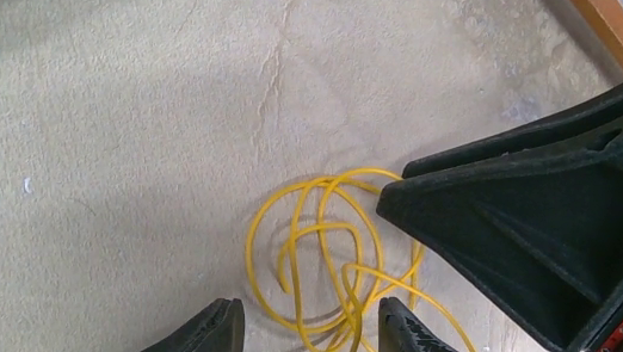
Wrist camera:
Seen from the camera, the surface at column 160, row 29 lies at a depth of 0.165 m.
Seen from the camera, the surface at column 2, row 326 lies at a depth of 0.136 m.
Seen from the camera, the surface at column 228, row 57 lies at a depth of 0.176 m.
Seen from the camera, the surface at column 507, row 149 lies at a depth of 0.171 m.
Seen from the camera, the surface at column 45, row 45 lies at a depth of 0.147 m.
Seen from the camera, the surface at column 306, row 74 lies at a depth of 0.193 m.
